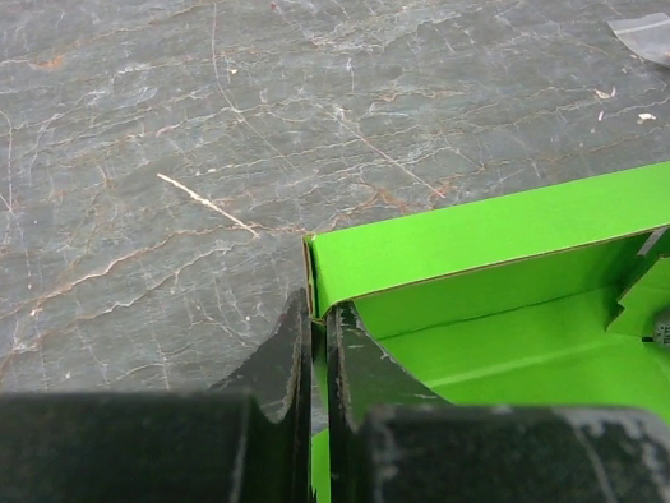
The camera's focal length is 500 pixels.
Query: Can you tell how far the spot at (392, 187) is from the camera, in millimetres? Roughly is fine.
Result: 243 mm
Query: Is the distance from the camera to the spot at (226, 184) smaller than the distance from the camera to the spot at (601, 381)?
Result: No
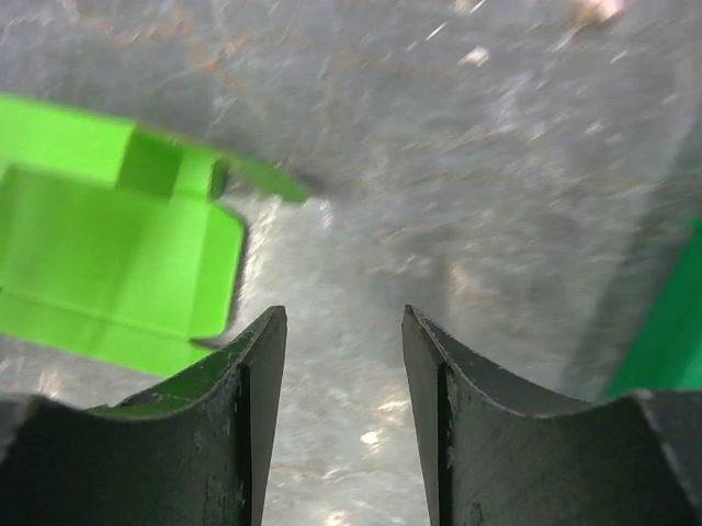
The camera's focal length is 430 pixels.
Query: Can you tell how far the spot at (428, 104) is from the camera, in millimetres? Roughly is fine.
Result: 208 mm
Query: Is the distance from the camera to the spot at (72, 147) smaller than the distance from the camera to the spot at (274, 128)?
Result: Yes
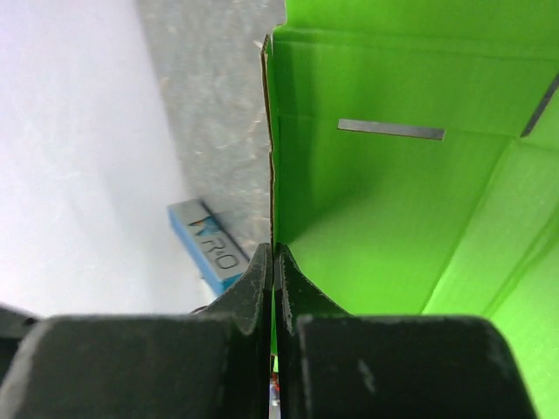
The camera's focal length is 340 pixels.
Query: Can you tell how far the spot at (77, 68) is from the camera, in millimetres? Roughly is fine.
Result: 532 mm
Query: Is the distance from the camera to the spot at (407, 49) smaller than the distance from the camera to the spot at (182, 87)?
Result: Yes
